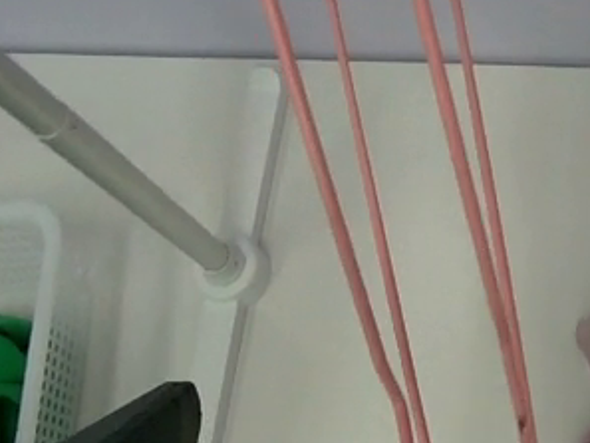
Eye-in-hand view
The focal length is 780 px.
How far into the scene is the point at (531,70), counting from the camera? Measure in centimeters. Roughly 64.4 cm from the viewpoint.
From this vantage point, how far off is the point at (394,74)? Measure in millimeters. Somewhere near 688 mm.
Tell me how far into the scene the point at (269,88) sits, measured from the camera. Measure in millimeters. Roughly 700 mm from the viewpoint.
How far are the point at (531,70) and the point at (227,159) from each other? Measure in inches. My estimate is 10.8 in.
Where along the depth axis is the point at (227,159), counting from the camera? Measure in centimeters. Estimated at 71.1 cm.
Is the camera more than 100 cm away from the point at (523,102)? no
